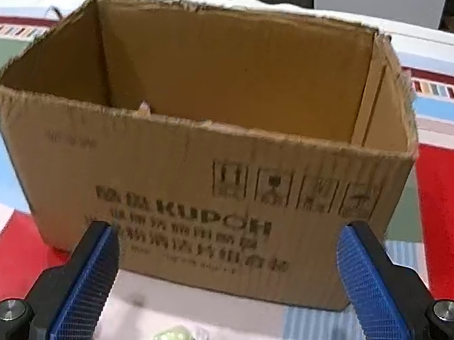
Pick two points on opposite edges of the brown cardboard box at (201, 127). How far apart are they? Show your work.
True span ≈ 20.2 cm
Edges: (177, 282), (221, 8)
Span in the image = √((221 - 177)² + (282 - 8)²) = 278 px
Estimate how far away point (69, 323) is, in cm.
7.4
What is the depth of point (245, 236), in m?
0.224
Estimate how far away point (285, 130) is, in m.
0.353
